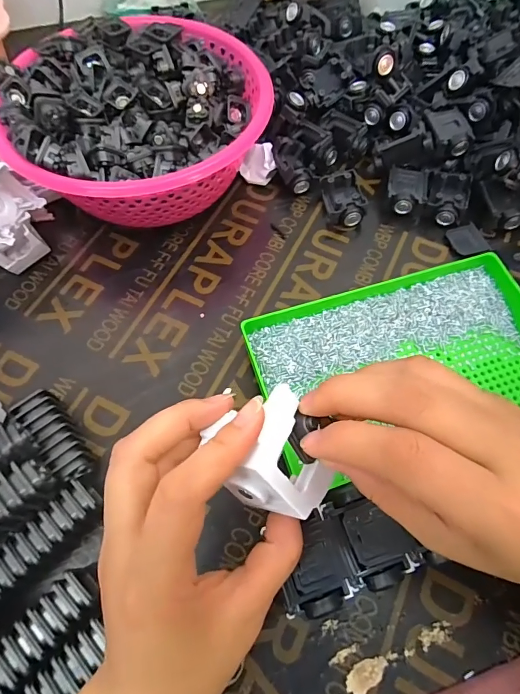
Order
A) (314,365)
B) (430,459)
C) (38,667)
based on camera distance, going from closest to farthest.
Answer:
(430,459) < (38,667) < (314,365)

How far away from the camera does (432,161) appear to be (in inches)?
17.22

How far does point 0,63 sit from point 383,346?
17.19 inches

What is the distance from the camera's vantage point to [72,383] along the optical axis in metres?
0.350

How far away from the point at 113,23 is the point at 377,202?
32.6cm

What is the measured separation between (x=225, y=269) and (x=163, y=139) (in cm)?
13.7

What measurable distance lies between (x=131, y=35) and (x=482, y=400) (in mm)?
472

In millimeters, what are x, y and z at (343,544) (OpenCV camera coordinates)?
(55, 128, 254)

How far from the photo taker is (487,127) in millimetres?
425

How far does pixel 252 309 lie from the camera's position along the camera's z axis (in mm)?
384

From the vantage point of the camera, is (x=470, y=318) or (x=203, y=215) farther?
(x=203, y=215)

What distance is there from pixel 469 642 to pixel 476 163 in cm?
44.6

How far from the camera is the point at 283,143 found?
437mm

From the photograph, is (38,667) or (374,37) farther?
(374,37)

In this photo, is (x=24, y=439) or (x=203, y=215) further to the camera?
(x=203, y=215)

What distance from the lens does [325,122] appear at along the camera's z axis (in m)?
0.459

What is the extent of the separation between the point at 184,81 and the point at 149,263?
7.07 inches

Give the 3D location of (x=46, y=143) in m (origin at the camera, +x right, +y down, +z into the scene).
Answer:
(-0.173, -0.164, 0.326)

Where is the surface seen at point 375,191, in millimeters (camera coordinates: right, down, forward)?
(132, -178, 454)

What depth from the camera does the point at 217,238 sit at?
424 millimetres

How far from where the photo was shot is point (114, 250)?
1.361ft

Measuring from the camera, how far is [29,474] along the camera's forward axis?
0.264 meters

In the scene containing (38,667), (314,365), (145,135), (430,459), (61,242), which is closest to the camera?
(430,459)
